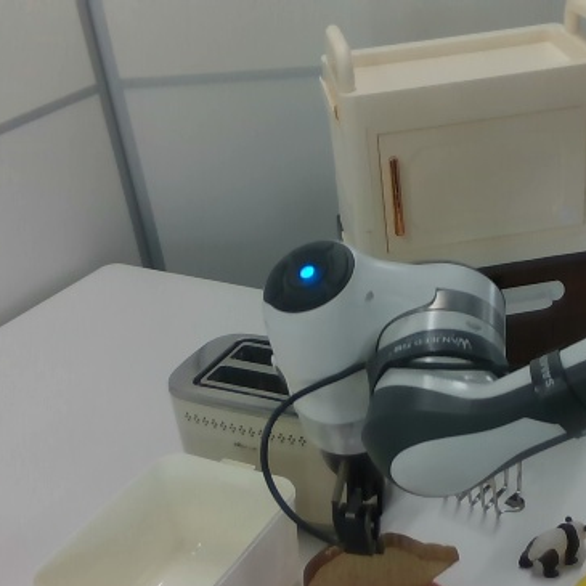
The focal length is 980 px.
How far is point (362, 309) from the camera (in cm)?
68.7
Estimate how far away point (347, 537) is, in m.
0.87
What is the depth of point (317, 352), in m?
0.70
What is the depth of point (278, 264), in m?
0.70
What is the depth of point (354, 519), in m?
0.85
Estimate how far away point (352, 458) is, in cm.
82.5
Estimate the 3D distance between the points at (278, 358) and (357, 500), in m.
0.19
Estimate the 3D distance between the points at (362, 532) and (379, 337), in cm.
21.7
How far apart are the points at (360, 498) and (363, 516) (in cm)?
2.0
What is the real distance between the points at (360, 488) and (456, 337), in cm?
23.6
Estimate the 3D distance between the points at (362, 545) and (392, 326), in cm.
26.3
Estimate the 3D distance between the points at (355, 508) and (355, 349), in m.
0.20
